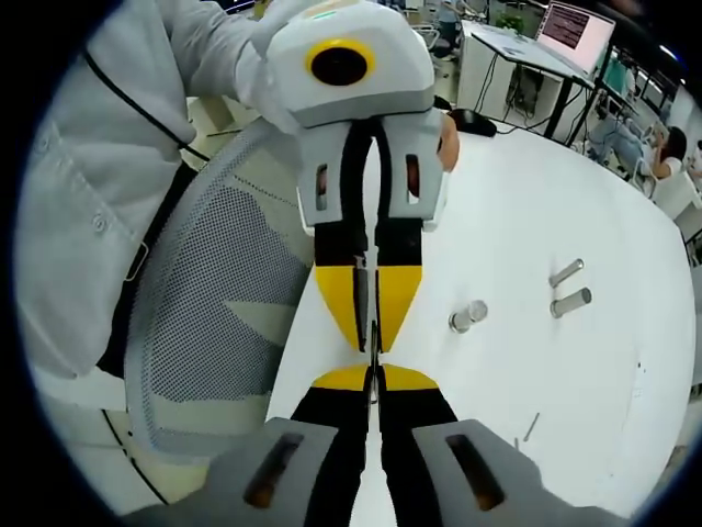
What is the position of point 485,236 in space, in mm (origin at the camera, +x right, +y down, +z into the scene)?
(159, -38, 276)

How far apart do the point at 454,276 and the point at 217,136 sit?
2.847m

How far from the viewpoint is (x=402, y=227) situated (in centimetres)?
10.6

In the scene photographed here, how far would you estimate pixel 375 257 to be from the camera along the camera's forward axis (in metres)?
0.284

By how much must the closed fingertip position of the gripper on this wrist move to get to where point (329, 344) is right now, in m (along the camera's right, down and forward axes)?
(-0.043, 0.026, 0.122)

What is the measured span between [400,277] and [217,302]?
23.1 cm

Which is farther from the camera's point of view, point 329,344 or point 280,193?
point 280,193

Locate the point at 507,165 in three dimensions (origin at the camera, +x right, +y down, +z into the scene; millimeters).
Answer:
(249, -175, 322)

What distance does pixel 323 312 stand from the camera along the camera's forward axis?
0.263 meters

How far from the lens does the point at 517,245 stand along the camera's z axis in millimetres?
264

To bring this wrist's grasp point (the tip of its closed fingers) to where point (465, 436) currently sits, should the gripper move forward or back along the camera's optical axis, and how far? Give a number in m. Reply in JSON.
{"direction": "back", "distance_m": 0.076}

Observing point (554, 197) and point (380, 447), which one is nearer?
point (380, 447)

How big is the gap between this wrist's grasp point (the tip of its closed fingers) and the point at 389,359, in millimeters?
117

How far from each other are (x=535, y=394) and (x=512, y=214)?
24.8cm

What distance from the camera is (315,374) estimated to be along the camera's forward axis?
23.5 cm

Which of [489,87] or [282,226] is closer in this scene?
[282,226]

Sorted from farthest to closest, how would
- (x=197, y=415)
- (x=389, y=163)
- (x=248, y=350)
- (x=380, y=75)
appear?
(x=248, y=350) > (x=197, y=415) > (x=389, y=163) > (x=380, y=75)

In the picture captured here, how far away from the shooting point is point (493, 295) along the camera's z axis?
9.62 inches

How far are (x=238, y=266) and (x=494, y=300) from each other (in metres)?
0.311

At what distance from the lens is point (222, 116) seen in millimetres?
1785

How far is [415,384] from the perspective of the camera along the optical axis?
88 millimetres

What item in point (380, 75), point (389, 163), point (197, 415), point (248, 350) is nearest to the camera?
point (380, 75)

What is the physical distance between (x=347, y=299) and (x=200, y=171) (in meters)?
0.221

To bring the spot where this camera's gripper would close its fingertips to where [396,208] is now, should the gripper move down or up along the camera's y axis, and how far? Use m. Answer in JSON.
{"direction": "up", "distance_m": 0.089}

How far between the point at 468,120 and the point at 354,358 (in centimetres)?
44.5

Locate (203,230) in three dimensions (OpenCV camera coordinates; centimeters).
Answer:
(-17.5, -3.8, 20.6)

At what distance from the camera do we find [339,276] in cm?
11.4
